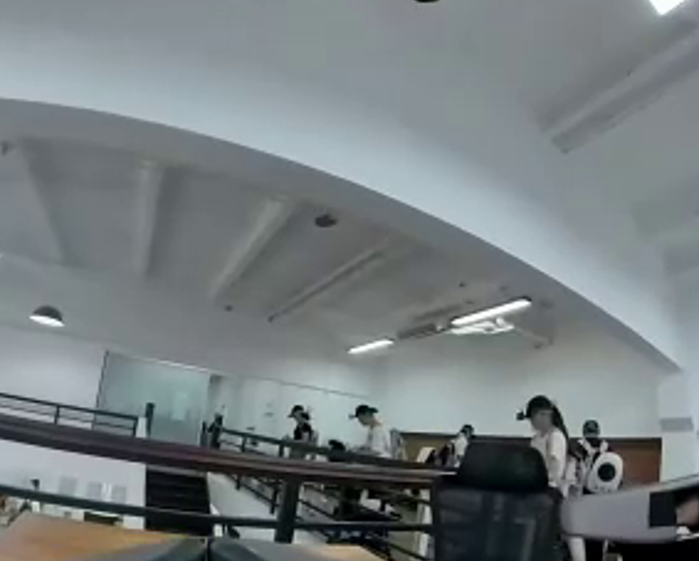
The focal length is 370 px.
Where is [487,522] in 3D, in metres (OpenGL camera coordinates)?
(0.574, -0.846, -1.264)

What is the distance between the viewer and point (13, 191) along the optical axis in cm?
350.0

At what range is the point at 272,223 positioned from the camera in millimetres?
4657

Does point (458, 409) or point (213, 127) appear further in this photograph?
point (458, 409)

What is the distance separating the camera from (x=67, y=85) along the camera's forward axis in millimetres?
1165

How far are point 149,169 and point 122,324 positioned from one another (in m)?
3.374

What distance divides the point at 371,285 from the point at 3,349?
649.2 centimetres

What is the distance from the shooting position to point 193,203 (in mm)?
4565

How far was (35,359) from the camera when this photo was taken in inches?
192.30

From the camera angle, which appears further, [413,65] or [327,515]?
[327,515]

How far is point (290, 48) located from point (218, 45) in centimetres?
39.4

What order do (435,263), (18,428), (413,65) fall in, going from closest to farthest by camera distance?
(18,428), (413,65), (435,263)

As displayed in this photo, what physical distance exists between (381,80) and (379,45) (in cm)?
32.8

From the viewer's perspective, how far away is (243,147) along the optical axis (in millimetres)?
1480

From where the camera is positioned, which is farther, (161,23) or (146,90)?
(161,23)

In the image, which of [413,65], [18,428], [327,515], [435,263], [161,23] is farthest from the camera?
[435,263]

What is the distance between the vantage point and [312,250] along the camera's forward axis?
17.645 feet

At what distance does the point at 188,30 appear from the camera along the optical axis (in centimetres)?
160.2

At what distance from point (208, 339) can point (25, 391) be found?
359.3 cm

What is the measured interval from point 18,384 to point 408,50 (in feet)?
23.403

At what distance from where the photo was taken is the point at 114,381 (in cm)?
575.7

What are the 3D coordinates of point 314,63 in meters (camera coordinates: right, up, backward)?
(-0.115, 1.143, -1.939)

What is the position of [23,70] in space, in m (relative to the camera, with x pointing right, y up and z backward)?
(-1.196, 0.960, -1.084)
